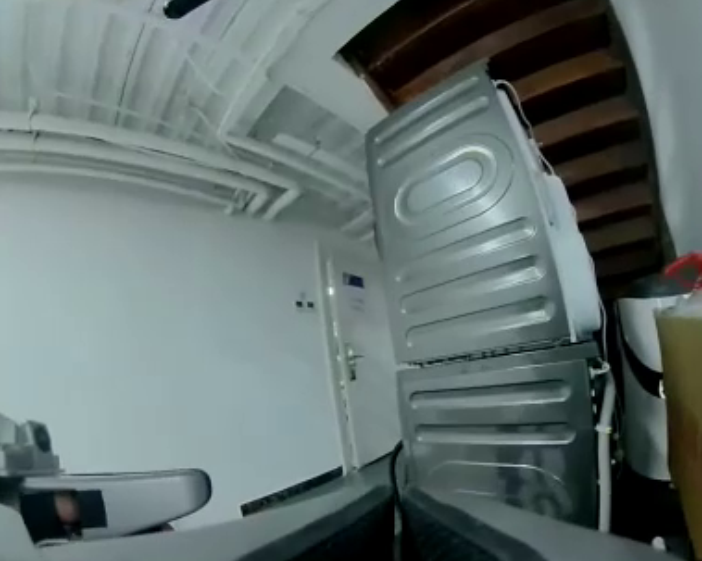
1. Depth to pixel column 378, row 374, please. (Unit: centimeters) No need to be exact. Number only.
257
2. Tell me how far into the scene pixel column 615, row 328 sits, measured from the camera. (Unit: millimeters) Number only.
975
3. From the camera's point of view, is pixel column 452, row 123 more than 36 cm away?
yes
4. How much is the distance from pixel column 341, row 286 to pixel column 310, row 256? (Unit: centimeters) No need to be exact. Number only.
40
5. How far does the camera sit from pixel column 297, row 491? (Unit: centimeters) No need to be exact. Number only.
172
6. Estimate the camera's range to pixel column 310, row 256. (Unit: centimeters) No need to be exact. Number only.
260
